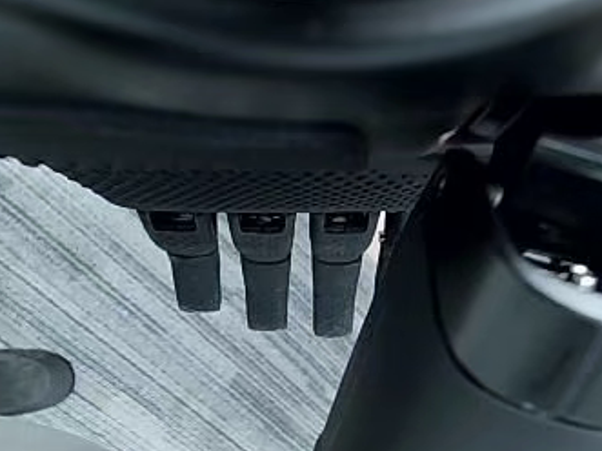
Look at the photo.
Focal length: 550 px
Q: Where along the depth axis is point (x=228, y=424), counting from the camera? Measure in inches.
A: 27in
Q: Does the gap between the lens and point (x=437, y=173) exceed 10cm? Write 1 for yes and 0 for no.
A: 0
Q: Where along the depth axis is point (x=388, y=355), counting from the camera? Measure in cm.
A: 6cm
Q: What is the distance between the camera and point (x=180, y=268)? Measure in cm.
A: 17cm
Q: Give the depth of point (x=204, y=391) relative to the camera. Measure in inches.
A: 26in
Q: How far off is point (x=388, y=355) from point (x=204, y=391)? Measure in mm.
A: 644mm
